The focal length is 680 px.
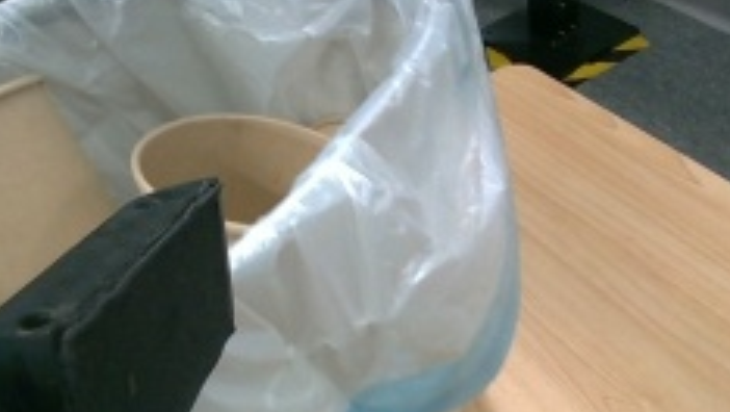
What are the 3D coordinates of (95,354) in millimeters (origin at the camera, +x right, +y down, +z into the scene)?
(-25, 14, 67)

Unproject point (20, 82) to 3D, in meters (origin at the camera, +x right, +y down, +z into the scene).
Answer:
(-0.108, -0.040, 0.229)

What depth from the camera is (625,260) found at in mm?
428

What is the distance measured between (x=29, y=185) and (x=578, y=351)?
0.978 ft

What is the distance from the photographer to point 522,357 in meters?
0.398

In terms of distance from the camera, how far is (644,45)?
1566mm

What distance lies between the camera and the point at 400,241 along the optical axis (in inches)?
7.35

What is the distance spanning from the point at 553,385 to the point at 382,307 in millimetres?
229

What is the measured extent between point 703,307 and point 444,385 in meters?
0.248

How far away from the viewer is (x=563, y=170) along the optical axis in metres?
0.497

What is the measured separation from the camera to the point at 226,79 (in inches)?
12.91

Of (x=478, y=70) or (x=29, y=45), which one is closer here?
(x=478, y=70)

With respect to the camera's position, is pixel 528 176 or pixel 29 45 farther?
pixel 528 176

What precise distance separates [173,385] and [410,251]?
11.2 cm

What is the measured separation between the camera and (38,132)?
0.757ft

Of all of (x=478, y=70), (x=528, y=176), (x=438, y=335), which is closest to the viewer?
(x=438, y=335)

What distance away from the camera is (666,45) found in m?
1.547

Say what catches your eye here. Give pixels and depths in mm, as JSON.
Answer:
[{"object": "bag", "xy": [407, 179], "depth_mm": 193}]
